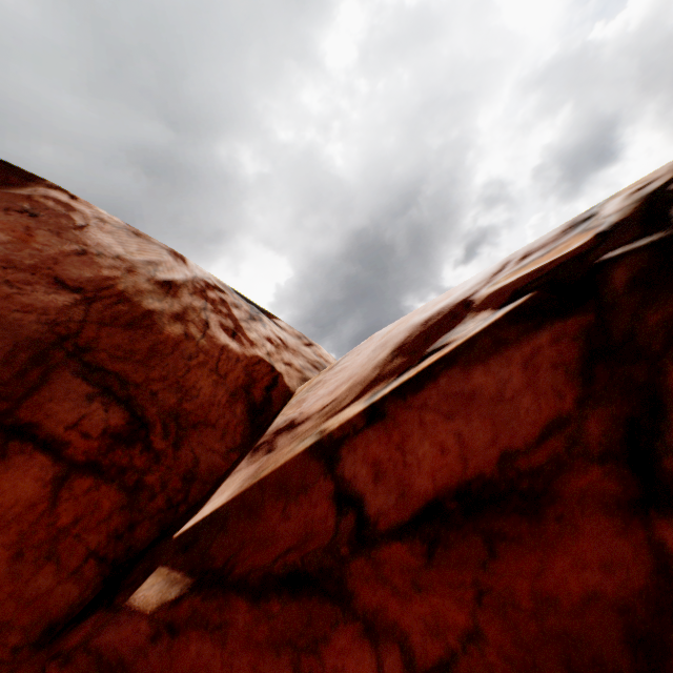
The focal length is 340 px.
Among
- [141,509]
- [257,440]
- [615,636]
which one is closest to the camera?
[615,636]

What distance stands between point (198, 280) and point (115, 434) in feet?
12.8

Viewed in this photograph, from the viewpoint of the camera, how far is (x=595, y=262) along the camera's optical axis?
292 centimetres

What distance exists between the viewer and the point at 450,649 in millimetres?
2387

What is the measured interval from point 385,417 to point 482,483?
1.07 m

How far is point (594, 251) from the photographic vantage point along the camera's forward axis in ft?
10.1

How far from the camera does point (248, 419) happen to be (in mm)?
6527

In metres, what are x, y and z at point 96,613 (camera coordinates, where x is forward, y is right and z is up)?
(3.91, -2.79, -3.22)

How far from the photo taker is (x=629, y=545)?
2170mm

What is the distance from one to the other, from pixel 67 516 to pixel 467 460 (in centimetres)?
505

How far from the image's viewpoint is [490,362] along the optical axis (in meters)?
3.15

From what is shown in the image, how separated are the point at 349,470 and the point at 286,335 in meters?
6.24

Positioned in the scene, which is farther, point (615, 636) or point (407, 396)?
point (407, 396)

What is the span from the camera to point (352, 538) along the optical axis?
306cm

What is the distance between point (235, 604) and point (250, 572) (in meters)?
0.27

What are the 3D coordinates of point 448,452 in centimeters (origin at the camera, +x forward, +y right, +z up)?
(300, 100, -104)

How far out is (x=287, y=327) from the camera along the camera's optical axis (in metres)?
9.94

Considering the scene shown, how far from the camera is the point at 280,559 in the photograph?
3244 mm

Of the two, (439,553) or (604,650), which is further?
(439,553)

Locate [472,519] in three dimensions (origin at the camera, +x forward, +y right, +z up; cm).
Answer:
(269, 109, -146)

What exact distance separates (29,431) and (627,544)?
6.14 metres

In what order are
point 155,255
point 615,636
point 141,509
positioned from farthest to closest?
point 155,255, point 141,509, point 615,636

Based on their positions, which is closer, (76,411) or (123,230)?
(76,411)
